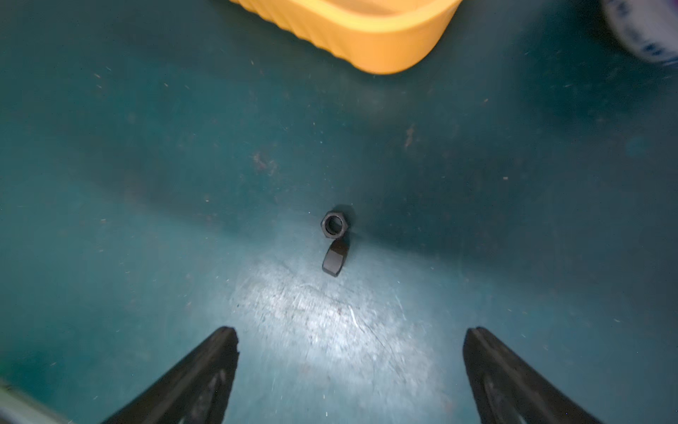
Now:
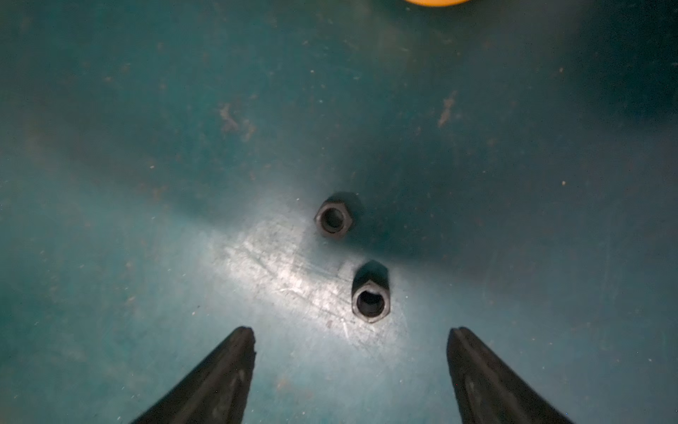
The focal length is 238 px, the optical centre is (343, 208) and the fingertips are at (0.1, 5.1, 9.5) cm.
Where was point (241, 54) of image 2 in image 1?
[267, 118]
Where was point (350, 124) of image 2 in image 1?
[342, 155]
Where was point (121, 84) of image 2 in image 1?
[188, 147]
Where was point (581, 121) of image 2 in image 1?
[508, 132]
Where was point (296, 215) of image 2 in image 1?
[308, 224]
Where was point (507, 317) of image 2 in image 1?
[484, 292]
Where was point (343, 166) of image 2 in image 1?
[340, 185]
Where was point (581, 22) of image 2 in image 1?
[494, 68]
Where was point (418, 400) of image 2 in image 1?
[422, 376]
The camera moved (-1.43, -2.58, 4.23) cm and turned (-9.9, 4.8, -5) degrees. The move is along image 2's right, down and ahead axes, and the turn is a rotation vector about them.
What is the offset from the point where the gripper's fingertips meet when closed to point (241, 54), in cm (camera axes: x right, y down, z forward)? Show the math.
In image 1: (267, 118)
Lens distortion: small
Without the rotation = (267, 118) rotated by (9.9, -4.8, 5) degrees = (247, 55)
Parallax in x = 247 - 241 = 6 px, too small to triangulate
Estimated depth ≈ 12.6 cm
Right of the camera ≈ -5.4 cm
Down from the camera ≈ -7.6 cm
From the fingertips = (right, down, depth) - fingertips = (-5.4, -7.6, 12.6) - (0.1, 5.1, 9.5) = (-5.5, -12.7, 3.1) cm
Between the fingers? no
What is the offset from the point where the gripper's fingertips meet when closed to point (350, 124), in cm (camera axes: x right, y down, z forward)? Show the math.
In image 1: (342, 155)
Lens distortion: small
Without the rotation = (342, 155) rotated by (9.9, -4.8, 5) degrees = (328, 109)
Parallax in x = 328 - 350 = -22 px
Pixels from centre = 328 - 343 = -15 px
Depth = (focal length · move right - pixels from centre · move ahead) / parallax = (238 · (-1.43) - (-15) · 4.23) / (-22) = (-340.34 - (-63.45)) / (-22) = -276.89 / (-22) = 12.6 cm
Right of the camera ≈ 0.3 cm
Down from the camera ≈ -4.1 cm
From the fingertips = (right, down, depth) - fingertips = (0.3, -4.1, 12.6) - (0.1, 5.1, 9.5) = (0.2, -9.2, 3.1) cm
Between the fingers? no
